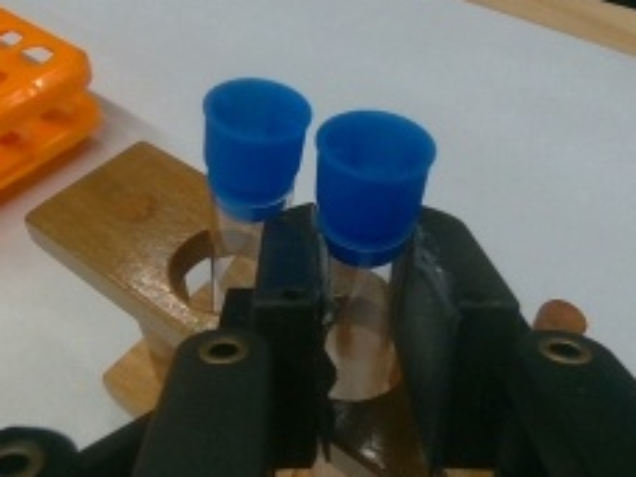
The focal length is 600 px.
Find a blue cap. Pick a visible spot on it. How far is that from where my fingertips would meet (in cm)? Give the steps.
Where the fingertips would meet: pixel (345, 272), depth: about 11.2 cm
Blue cap: pixel (376, 148), depth: about 7.8 cm
Forward = object depth - fingertip depth = 7.8 - 11.2 = -3.4 cm
Right of the fingertips: about 0.1 cm
Down from the fingertips: about -1.9 cm
Straight-line distance = sqrt(forward^2 + right^2 + down^2) = sqrt((-3.4)^2 + 0.1^2 + (-1.9)^2) = 3.9 cm
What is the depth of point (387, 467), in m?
0.080
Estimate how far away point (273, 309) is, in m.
0.074
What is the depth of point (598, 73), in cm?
31.5
